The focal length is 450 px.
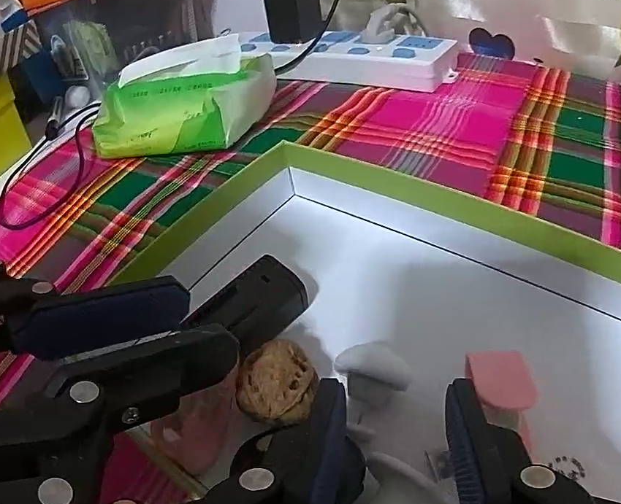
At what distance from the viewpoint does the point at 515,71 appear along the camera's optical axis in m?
0.36

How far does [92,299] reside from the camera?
0.400 ft

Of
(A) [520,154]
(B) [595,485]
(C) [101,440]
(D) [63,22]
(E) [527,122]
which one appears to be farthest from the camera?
(D) [63,22]

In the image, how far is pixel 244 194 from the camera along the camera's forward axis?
0.22 meters

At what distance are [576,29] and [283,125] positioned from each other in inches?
10.85

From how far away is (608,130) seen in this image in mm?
268

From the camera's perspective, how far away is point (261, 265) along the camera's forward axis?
186 millimetres

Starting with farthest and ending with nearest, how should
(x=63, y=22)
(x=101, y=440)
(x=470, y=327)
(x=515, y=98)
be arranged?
(x=63, y=22) > (x=515, y=98) > (x=470, y=327) > (x=101, y=440)

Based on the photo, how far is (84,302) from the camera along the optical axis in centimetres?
12.0

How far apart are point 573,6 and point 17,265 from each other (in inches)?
19.00

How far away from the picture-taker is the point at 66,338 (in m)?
0.12

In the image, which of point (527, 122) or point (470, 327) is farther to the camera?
point (527, 122)

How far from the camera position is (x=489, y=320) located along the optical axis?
0.17m

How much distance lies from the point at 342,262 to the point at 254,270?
0.141 ft

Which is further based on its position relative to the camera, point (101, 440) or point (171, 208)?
point (171, 208)

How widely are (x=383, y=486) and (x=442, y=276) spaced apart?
0.10m

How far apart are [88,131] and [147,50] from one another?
0.16m

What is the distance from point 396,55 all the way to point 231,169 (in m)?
0.17

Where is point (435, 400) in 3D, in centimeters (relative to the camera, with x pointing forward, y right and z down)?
(14.9, 4.4, 5.3)

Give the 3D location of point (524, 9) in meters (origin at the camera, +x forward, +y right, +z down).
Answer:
(0.332, 0.183, -0.226)

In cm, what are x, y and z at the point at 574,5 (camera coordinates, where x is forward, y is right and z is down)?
(30.1, 21.8, -22.4)

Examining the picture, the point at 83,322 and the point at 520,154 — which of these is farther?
the point at 520,154

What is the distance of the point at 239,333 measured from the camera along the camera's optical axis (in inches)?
6.49
